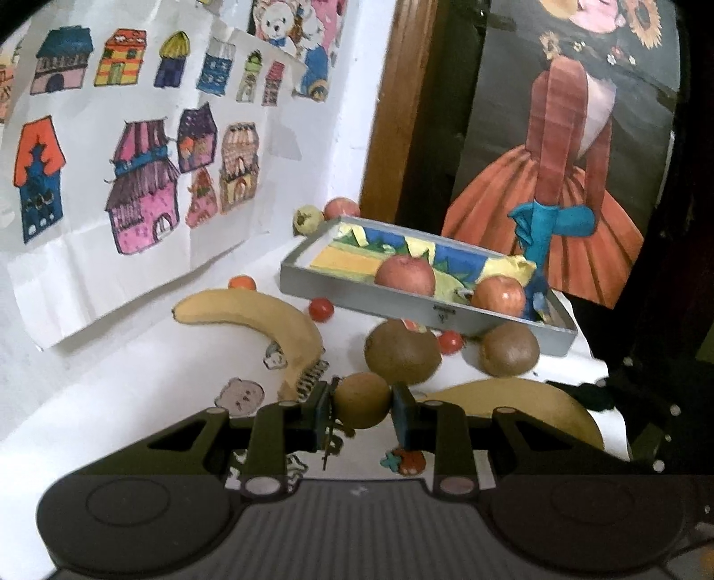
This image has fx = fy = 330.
Find a small round brown fruit. Give the pixel, then the depth in mm. [363, 400], 136 mm
From this vantage point, how far off is the point at [186, 350]? A rough figure will do. Tell me briefly. About 259 mm from the camera.
Estimate the distance between the camera and the point at [429, 148]. A rough figure will do. Tell me briefly. The point at [429, 148] sits about 755 mm away.
